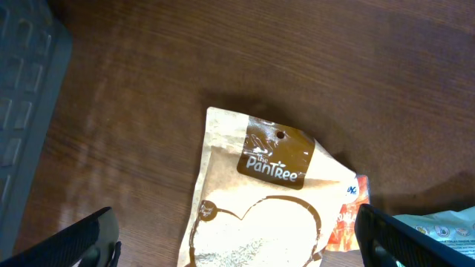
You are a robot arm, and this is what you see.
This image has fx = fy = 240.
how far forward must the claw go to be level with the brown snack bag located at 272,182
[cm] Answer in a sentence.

Along the tool axis, the brown snack bag located at 272,182 sits beyond the tool tip by 12.9 cm.

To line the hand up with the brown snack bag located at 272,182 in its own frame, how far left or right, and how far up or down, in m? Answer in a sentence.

To line the gripper up with the brown snack bag located at 272,182 in its own frame, it should move 0.036 m to the right and 0.080 m down.

